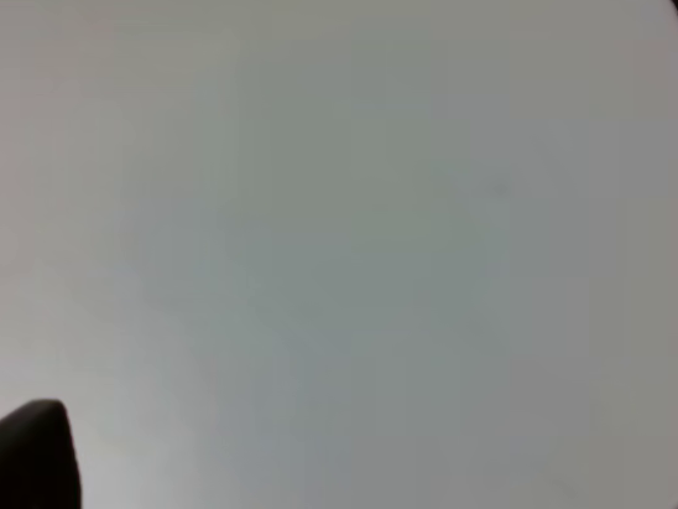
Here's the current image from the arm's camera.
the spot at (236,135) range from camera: 40.6 centimeters.
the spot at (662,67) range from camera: 42.6 centimeters.
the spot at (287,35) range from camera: 43.5 centimeters.
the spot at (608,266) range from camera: 37.2 centimeters.
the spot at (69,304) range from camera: 36.3 centimeters.
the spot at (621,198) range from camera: 39.0 centimeters.
